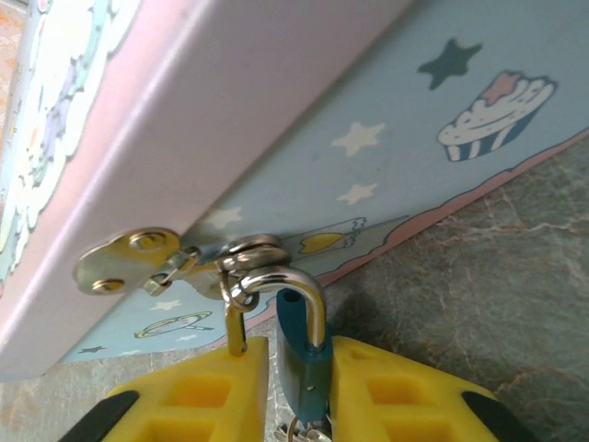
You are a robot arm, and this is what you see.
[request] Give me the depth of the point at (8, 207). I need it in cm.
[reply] 9.3cm.
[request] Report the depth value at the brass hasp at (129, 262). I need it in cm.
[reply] 5.5cm.
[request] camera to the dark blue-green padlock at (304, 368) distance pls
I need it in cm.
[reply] 8.1cm.
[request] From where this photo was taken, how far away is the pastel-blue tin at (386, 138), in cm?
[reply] 5.0cm.
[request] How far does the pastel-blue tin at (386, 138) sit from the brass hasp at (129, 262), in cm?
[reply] 4.3cm.
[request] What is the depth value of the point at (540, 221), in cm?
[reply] 7.2cm.
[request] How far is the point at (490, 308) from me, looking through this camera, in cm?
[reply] 7.7cm.
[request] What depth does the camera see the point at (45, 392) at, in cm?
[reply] 33.4cm.
